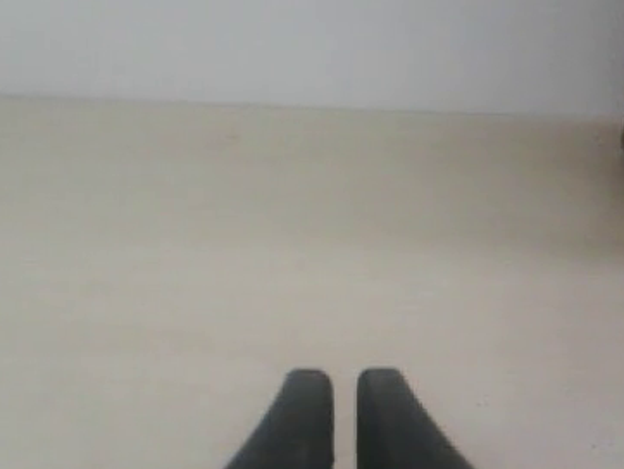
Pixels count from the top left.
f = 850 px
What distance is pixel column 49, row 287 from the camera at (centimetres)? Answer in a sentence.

Seen from the camera, pixel column 49, row 287 lies at a depth of 48cm.

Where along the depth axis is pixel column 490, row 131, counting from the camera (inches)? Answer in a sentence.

The camera sees pixel column 490, row 131 at a depth of 26in.

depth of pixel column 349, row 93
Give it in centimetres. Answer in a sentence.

Pixel column 349, row 93 sits 68cm from the camera.

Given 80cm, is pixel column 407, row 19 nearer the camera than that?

Yes

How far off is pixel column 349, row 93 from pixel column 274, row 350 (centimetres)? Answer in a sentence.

The distance separating pixel column 274, row 350 and pixel column 349, row 93 is roughly 30cm.

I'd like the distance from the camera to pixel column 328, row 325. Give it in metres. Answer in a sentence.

Relative to the camera, pixel column 328, row 325 sits at a depth of 0.45m.

